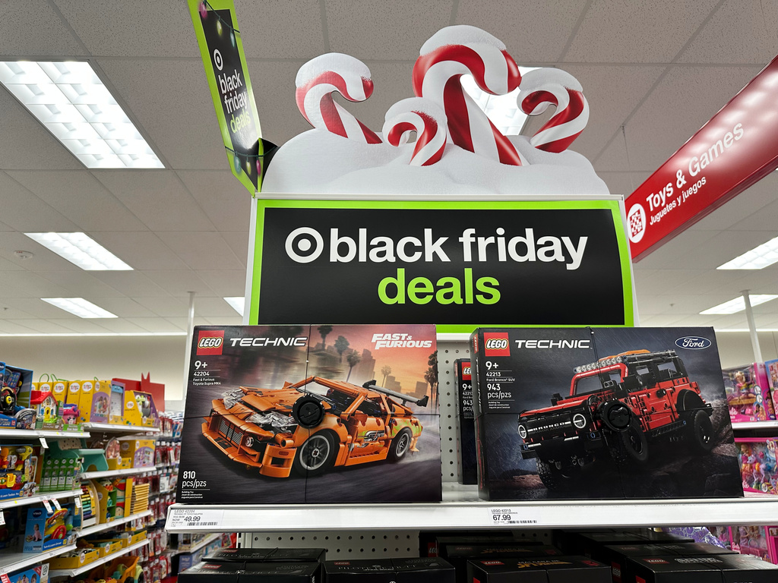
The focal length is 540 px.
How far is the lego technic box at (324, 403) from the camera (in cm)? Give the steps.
Edges: (184, 414), (437, 414)
True size ≈ 39.8 cm
Apparent size = 437 − 184 = 253 px
Distance from the camera = focal length × true size / apparent size = 540 × 39.8 / 253 = 84.9 cm
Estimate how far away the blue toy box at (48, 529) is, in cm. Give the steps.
Edges: (40, 507), (40, 552)
True size ≈ 26.7 cm
Apparent size = 552 − 507 = 45 px
Distance from the camera = focal length × true size / apparent size = 540 × 26.7 / 45 = 320.4 cm
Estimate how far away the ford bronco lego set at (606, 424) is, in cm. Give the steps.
Edges: (473, 412), (729, 409)
True size ≈ 40.8 cm
Apparent size = √((729 − 473)² + (412 − 409)²) = 256 px
Distance from the camera = focal length × true size / apparent size = 540 × 40.8 / 256 = 86.1 cm
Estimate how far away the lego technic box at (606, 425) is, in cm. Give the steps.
Edges: (473, 413), (728, 409)
True size ≈ 40.7 cm
Apparent size = √((728 − 473)² + (413 − 409)²) = 255 px
Distance from the camera = focal length × true size / apparent size = 540 × 40.7 / 255 = 86.2 cm
